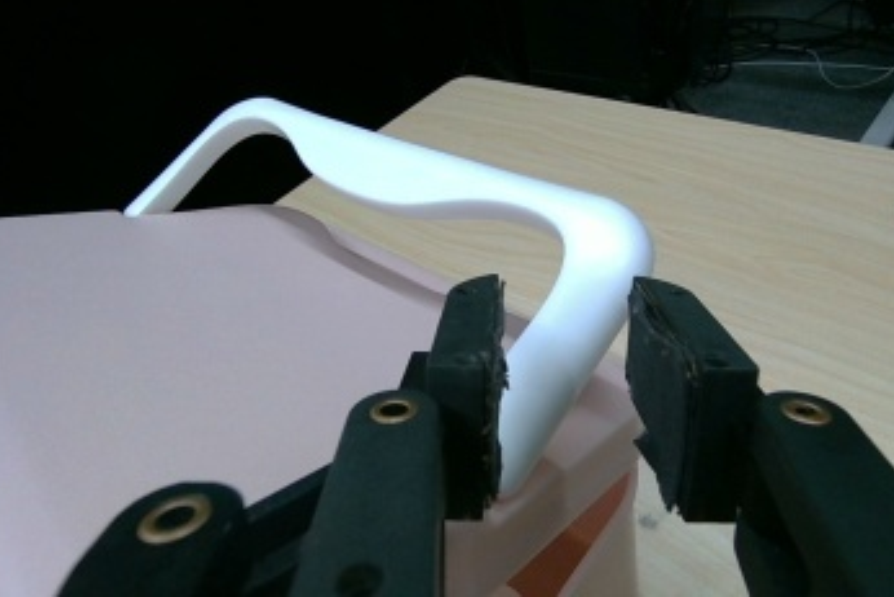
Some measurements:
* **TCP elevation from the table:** 21 centimeters.
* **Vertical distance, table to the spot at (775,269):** 0 centimeters.
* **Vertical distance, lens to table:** 30 centimeters.
